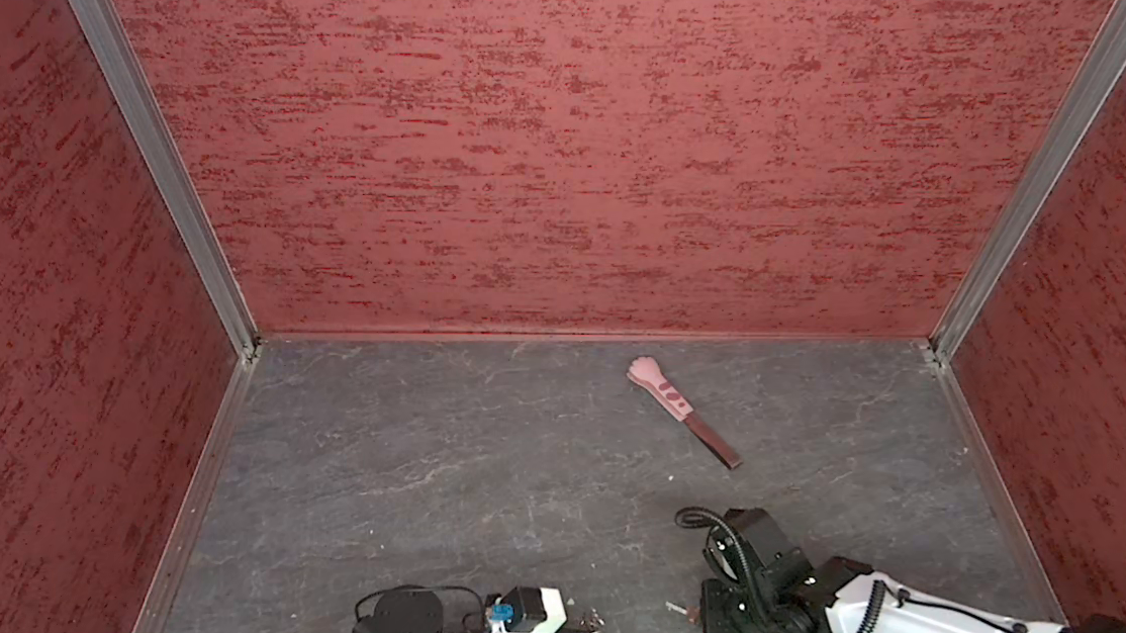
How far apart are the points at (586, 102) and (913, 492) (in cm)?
70.9
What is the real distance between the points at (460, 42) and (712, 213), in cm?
42.6
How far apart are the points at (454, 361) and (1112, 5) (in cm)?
98.3
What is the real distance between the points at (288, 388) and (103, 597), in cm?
40.1
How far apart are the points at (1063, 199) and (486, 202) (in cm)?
79.7
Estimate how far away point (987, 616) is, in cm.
53.0
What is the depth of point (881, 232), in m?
1.111
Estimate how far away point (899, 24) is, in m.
0.874
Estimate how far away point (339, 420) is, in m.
1.128
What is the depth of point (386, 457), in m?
1.083
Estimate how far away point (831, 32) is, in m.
0.883
